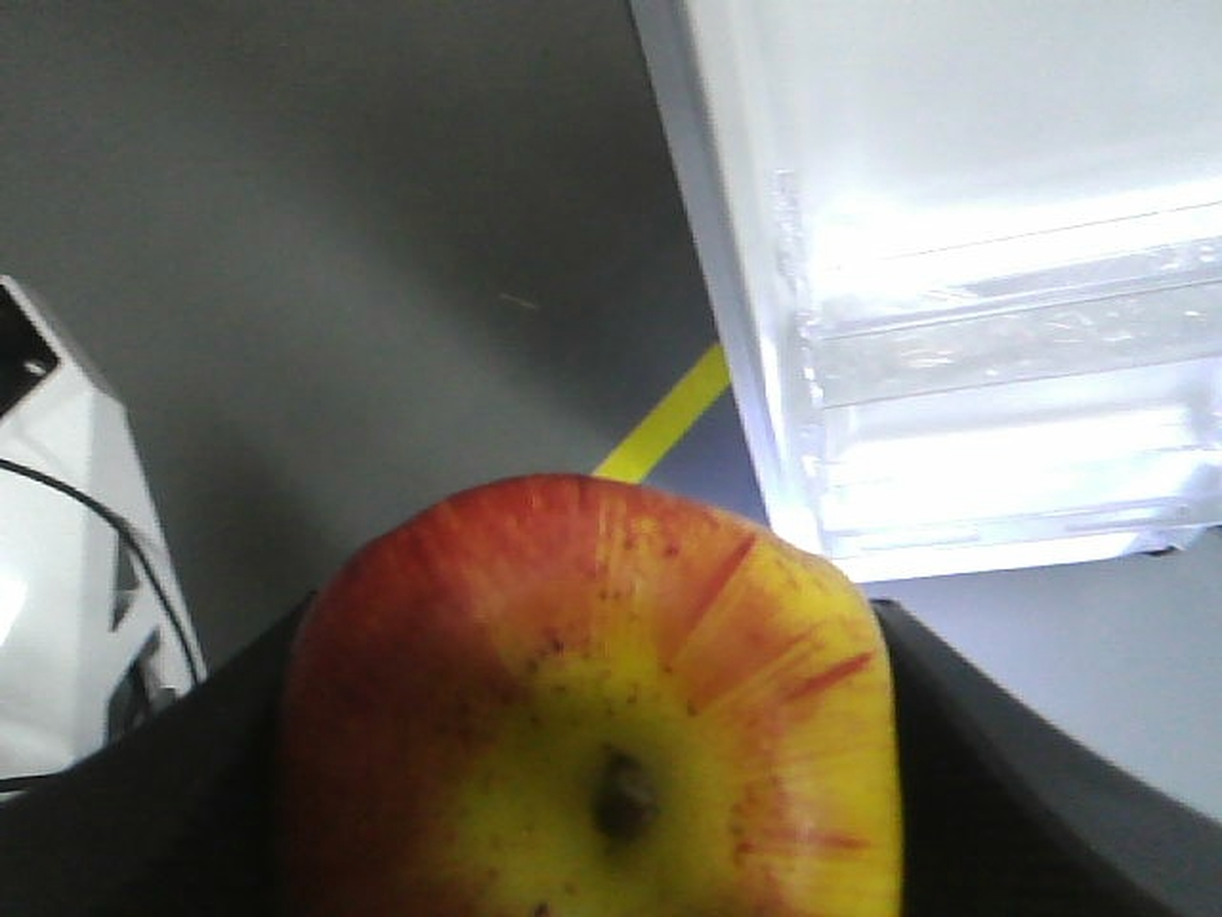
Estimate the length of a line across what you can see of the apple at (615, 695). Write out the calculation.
Real span ≈ 5.7 cm
Edge pixels: (285, 695), (892, 695)
Span in pixels = 892 - 285 = 607 px
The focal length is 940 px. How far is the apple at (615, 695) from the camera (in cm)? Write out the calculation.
Distance = focal length × real span / span in pixels = 940 × 5.7 / 607 = 8.8 cm
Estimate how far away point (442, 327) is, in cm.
142.3
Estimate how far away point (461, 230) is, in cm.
149.3
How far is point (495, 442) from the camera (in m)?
1.313
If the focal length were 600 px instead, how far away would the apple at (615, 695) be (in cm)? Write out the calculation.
Distance = focal length × real span / span in pixels = 600 × 5.7 / 607 = 5.6 cm
